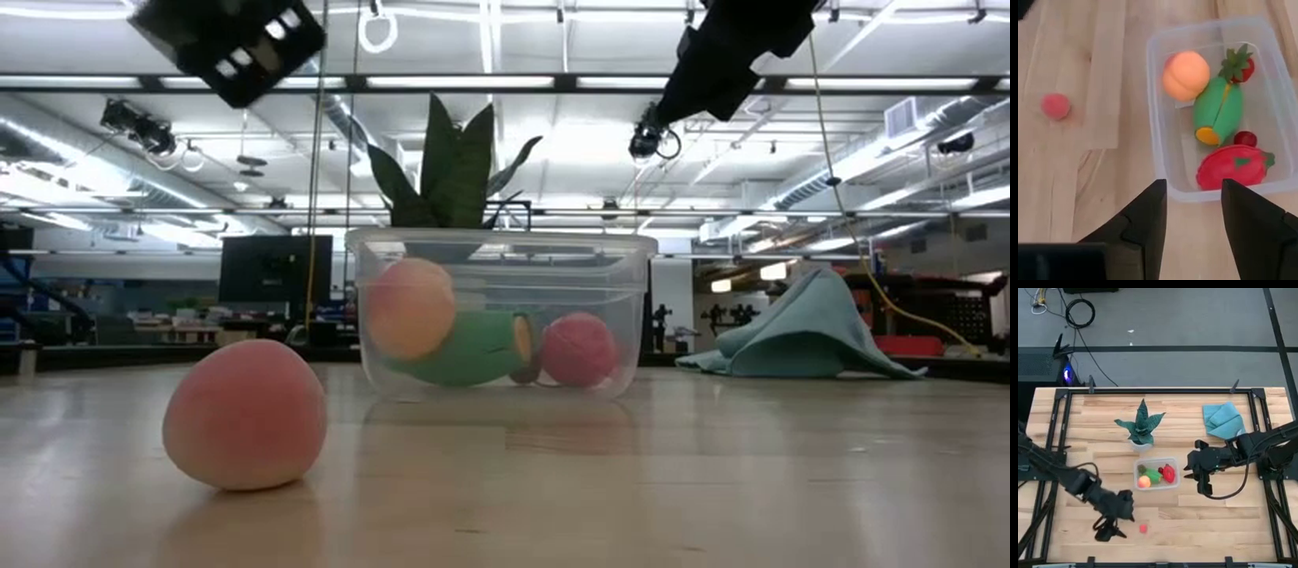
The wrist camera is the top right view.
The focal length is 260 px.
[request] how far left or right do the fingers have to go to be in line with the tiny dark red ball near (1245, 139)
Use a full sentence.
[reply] The arm's lateral step to align the jaws with the tiny dark red ball near (1245, 139) is 6.1 centimetres right.
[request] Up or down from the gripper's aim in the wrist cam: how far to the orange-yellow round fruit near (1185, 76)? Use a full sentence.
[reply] The up/down move of the end effector in its own frame that lines it up with the orange-yellow round fruit near (1185, 76) is 3.1 centimetres up.
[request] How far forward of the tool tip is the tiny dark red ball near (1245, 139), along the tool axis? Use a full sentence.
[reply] The axial distance from the jaws to the tiny dark red ball near (1245, 139) is 15.6 centimetres.
